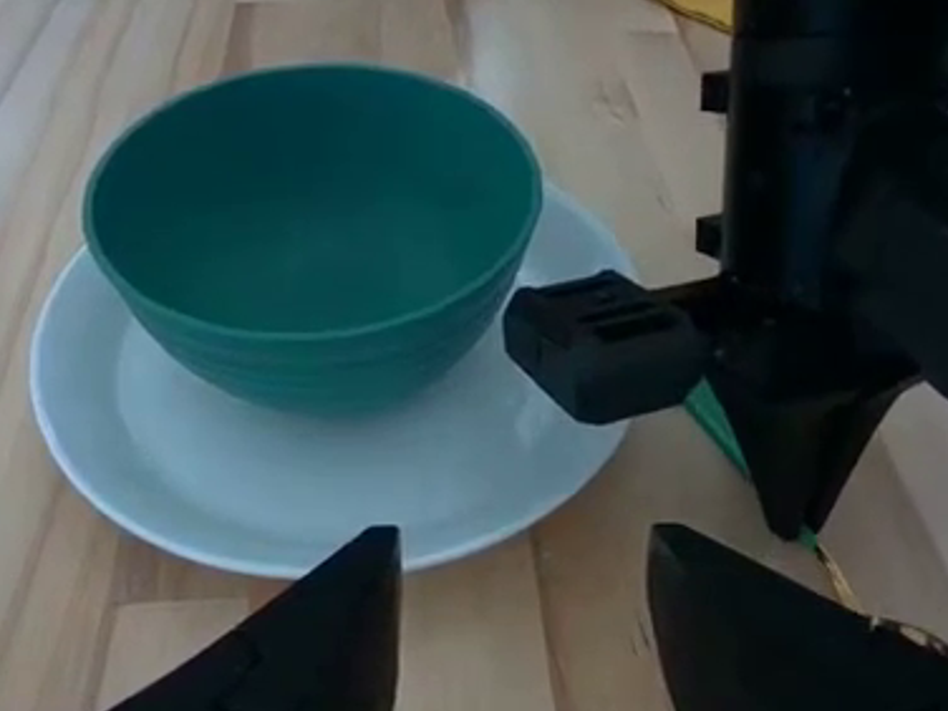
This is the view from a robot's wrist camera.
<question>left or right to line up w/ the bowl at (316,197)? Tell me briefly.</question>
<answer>The answer is left.</answer>
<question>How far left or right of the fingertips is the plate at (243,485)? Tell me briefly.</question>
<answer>8.5 centimetres left.</answer>
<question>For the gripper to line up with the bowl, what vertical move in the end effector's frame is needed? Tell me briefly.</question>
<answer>A correction of 3.2 centimetres up.</answer>
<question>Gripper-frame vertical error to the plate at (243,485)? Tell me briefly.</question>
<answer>Move the gripper 5.7 centimetres down.</answer>
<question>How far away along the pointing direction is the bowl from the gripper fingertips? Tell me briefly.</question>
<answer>That'd be 24.4 centimetres.</answer>
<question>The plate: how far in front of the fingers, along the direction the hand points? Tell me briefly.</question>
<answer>Around 16.1 centimetres forward.</answer>
